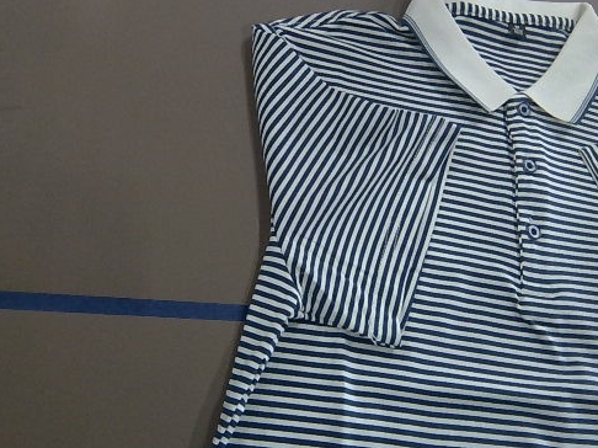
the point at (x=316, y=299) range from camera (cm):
35.6
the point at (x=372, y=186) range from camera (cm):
39.0
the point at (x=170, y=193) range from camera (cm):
36.2
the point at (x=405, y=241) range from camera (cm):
38.2
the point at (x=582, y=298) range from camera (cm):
39.7
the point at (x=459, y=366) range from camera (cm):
36.4
